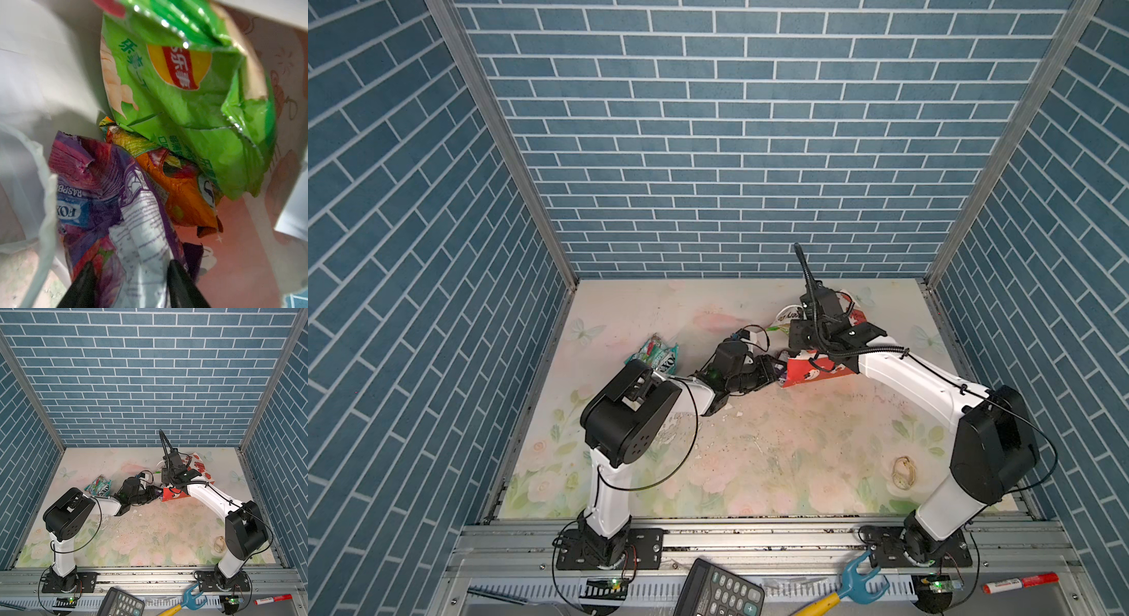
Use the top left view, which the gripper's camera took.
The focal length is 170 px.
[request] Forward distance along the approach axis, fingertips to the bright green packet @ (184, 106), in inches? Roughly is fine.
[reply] approx. 2 in
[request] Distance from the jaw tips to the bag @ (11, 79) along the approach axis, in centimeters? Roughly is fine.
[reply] approx. 6 cm
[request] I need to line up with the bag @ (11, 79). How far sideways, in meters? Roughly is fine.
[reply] left by 0.07 m
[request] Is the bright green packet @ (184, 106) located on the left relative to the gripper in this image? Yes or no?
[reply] no
